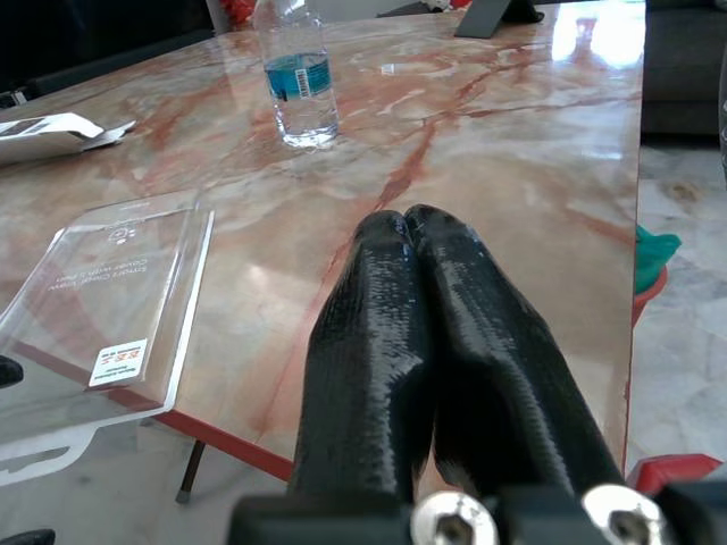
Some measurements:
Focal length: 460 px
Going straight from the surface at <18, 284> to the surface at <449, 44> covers 22.1 in.
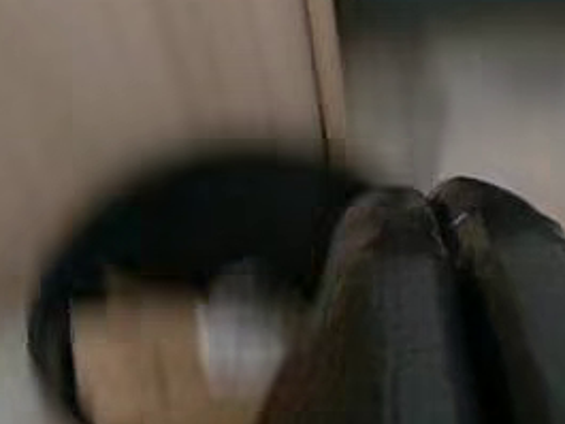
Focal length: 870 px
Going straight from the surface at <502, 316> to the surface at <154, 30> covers 24.4 in.
